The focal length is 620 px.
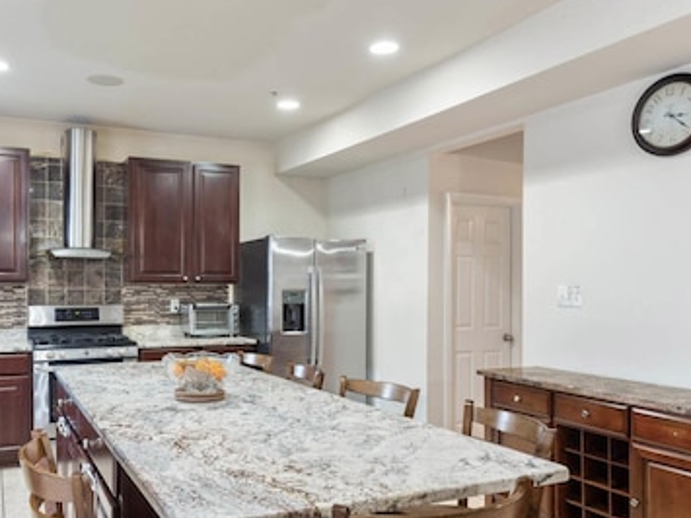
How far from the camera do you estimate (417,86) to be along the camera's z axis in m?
4.17

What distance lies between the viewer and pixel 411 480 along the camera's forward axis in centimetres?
155

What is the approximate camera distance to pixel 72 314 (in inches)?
191

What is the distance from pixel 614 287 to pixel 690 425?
3.38 feet

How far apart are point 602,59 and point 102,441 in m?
2.83

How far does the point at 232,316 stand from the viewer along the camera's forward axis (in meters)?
5.36

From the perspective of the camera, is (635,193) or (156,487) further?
(635,193)

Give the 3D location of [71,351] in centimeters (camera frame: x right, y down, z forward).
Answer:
(-202, 68, 428)

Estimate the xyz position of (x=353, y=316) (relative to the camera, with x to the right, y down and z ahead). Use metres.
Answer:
(0.04, 0.51, 5.54)

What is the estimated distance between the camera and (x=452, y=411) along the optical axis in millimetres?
5250

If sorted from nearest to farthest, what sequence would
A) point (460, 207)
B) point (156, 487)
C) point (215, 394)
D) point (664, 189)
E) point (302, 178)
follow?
point (156, 487) < point (215, 394) < point (664, 189) < point (460, 207) < point (302, 178)

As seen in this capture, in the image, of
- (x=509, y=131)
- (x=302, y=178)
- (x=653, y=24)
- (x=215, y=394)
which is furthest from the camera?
(x=302, y=178)

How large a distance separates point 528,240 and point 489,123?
83 cm

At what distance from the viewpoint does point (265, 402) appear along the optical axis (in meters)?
2.46

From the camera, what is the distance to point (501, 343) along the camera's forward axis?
18.3ft

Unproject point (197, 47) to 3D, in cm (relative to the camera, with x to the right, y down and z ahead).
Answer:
(-88, -124, 355)

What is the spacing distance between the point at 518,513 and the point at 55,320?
172 inches

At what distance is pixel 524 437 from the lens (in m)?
2.13

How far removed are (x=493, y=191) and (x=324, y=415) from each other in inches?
145

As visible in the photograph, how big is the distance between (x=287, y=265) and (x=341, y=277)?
0.54 metres

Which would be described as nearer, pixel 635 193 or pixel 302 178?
pixel 635 193

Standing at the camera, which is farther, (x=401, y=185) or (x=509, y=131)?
(x=401, y=185)

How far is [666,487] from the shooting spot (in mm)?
2865
